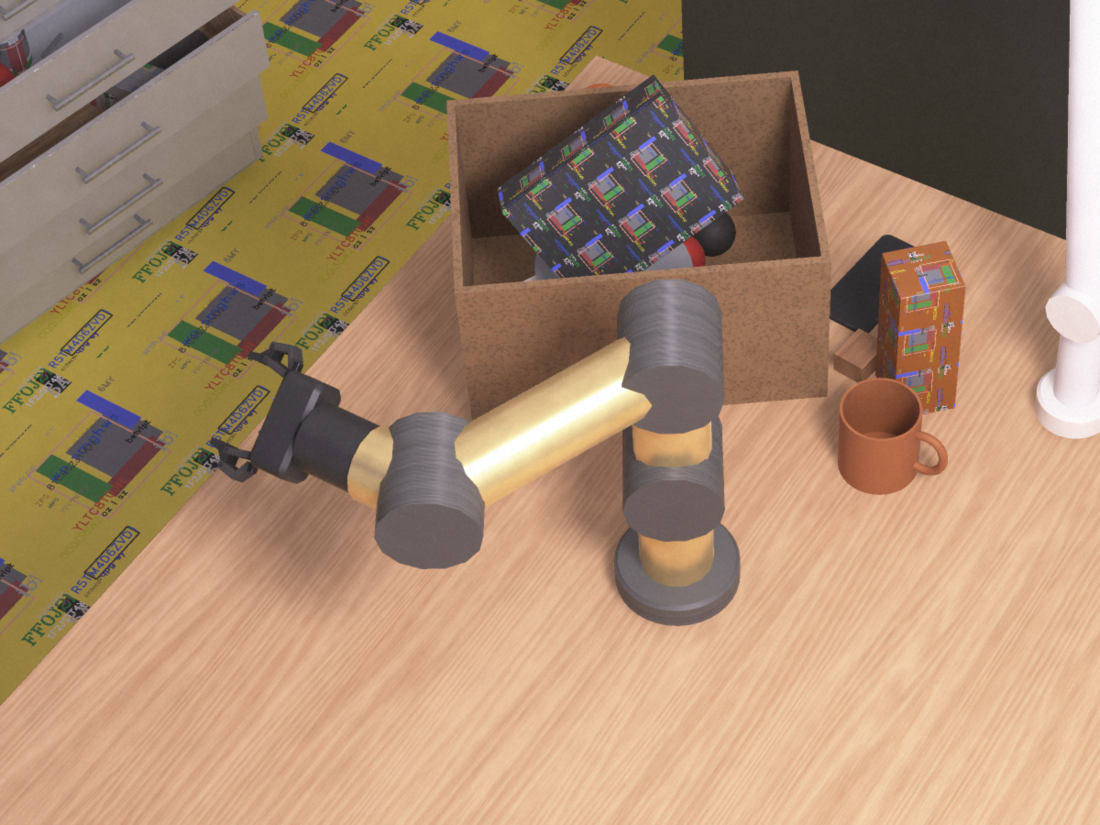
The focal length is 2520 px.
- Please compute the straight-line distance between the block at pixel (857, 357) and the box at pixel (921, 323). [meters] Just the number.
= 0.16
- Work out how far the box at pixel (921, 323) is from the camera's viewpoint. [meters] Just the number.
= 2.69
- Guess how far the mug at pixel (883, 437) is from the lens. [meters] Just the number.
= 2.79
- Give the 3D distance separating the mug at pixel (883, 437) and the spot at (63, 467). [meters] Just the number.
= 1.70
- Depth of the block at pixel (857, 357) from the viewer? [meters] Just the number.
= 2.84
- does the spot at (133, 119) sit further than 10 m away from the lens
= No.
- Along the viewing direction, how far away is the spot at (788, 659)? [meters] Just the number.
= 2.61
